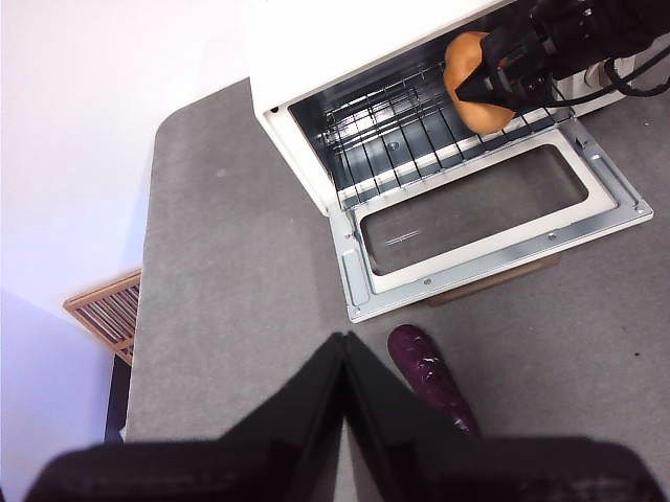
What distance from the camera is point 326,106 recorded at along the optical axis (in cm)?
63.3

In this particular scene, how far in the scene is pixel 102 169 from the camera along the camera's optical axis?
95.9 centimetres

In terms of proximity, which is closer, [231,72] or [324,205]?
[324,205]

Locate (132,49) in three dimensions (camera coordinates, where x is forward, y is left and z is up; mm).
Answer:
(787, 347, 333)

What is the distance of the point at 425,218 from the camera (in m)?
0.562

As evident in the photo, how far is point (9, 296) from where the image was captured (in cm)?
117.9

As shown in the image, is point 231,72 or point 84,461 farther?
point 231,72

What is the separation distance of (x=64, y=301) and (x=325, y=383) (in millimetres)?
1352

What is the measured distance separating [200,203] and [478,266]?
1.484 feet

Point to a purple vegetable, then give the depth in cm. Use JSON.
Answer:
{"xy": [429, 378], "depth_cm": 41.6}

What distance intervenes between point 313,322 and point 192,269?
0.720ft

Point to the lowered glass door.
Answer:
[492, 246]

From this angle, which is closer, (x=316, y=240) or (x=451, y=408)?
(x=451, y=408)

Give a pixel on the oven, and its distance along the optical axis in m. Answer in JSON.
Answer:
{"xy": [345, 31], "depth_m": 0.449}

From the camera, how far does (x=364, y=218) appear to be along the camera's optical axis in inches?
23.40

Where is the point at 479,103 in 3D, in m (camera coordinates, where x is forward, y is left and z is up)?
(0.449, -0.129, 0.140)

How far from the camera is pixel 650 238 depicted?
0.454 m

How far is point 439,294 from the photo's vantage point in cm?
48.7

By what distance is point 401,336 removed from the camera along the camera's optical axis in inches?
17.91

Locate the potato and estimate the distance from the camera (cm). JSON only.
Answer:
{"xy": [464, 60], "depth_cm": 44.3}

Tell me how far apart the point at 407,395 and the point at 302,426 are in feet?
0.073
